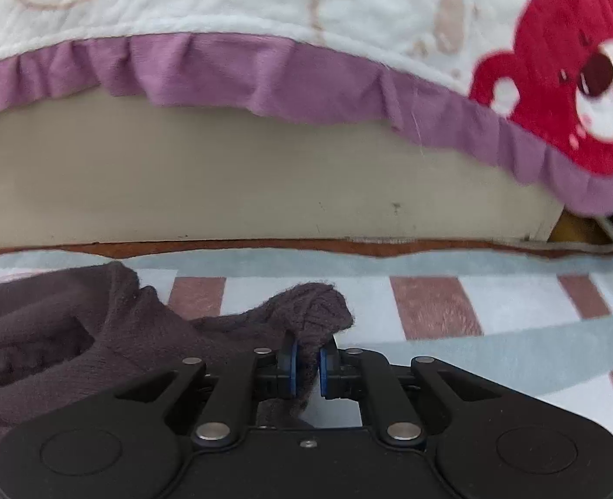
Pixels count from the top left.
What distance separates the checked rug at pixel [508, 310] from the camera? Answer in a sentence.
The camera is separated from the checked rug at pixel [508, 310] by 23.9 cm.
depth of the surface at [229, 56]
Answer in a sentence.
By my estimate, the surface at [229, 56] is 15.8 cm from the camera.
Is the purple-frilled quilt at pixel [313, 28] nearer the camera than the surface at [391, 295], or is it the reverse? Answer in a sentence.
In this photo, of the purple-frilled quilt at pixel [313, 28] and the surface at [391, 295], the one closer to the camera is the purple-frilled quilt at pixel [313, 28].
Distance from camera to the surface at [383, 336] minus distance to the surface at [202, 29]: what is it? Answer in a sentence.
Behind the surface at [202, 29], at a greater camera distance, sits the surface at [383, 336], by 6.9 cm.
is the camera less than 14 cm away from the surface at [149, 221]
No.
